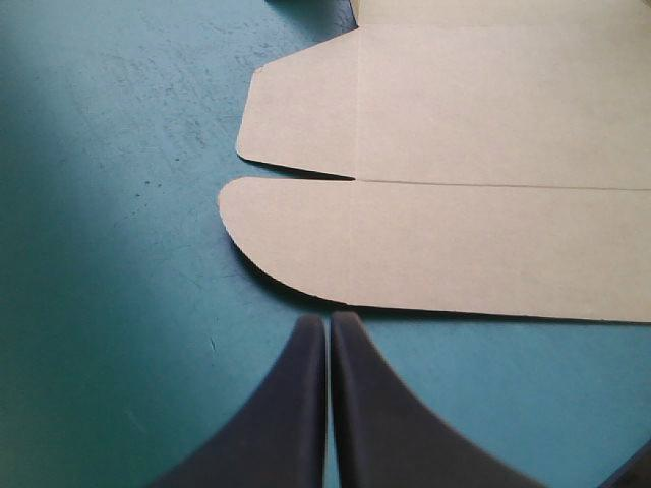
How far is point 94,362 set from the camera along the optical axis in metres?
0.293

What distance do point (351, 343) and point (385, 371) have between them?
1.2cm

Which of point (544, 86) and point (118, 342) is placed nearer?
point (118, 342)

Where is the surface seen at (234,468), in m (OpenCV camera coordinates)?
(-0.011, 0.031, 0.062)

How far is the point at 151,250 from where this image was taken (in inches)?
13.41

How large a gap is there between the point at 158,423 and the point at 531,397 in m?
0.197

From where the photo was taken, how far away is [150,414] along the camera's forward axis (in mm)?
273

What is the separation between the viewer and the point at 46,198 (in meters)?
0.378

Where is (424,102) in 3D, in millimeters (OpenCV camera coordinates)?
(85, -96, 415)

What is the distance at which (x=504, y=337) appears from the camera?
0.286 metres

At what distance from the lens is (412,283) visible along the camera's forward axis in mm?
311

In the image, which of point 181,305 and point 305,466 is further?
point 181,305

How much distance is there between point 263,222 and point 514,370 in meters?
0.181

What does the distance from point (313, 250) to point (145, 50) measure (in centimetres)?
29.7

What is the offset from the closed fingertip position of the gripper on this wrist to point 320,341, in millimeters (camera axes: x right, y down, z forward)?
(-2, -7, -19)

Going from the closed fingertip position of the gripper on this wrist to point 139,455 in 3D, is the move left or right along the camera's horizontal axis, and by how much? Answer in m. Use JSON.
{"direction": "left", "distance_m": 0.095}

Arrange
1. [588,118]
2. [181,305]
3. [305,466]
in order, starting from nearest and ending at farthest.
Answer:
[305,466] → [181,305] → [588,118]

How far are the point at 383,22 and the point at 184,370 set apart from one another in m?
0.371

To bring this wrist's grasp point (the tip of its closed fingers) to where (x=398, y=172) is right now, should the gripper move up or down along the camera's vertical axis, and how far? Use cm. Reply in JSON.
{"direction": "up", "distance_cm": 6.6}

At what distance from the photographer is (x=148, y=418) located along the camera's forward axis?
27.1 centimetres

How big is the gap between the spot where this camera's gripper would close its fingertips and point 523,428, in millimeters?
184

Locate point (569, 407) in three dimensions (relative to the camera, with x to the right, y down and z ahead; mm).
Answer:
(127, 97, 260)

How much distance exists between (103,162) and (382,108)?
22.7cm

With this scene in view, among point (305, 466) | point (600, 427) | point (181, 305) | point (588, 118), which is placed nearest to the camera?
point (305, 466)

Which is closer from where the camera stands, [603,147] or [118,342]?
[118,342]

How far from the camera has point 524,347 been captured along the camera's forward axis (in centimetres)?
28.2

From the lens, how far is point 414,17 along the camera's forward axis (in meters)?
0.492
